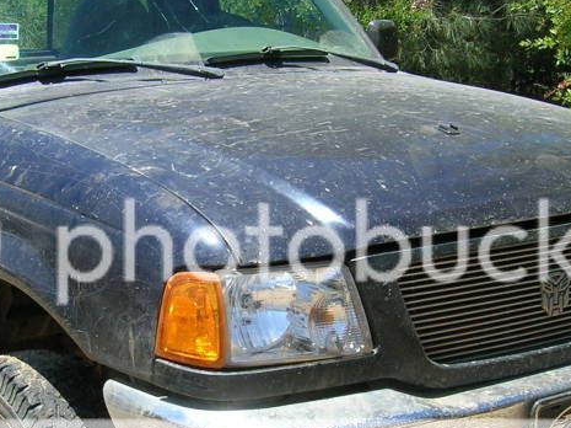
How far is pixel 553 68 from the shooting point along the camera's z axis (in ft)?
33.2

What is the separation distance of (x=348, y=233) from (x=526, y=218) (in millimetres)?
503

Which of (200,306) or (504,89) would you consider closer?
(200,306)

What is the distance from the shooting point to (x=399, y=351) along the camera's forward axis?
2.68 meters

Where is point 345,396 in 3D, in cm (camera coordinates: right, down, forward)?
(14, 41, 263)

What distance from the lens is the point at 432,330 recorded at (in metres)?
2.76

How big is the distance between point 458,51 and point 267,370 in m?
7.34

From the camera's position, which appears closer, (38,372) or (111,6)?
(38,372)

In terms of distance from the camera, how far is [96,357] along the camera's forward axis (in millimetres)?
2743

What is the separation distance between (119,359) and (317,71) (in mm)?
1656

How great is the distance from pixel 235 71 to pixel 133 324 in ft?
4.67

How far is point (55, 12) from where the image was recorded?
151 inches

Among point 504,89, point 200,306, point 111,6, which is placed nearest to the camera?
point 200,306

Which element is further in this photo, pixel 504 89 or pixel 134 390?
pixel 504 89

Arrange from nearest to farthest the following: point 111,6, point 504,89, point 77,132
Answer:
point 77,132 → point 111,6 → point 504,89

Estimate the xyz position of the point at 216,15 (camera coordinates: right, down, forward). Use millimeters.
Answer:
(-241, -689, 4130)

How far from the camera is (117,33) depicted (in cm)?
388

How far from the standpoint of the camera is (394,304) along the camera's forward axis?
267cm

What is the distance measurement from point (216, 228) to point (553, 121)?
134 cm

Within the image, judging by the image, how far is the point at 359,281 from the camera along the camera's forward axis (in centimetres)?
264

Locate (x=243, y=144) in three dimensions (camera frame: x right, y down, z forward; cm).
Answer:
(-11, -18, 299)

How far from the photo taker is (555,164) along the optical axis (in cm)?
310

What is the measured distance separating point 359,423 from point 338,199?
0.52 m
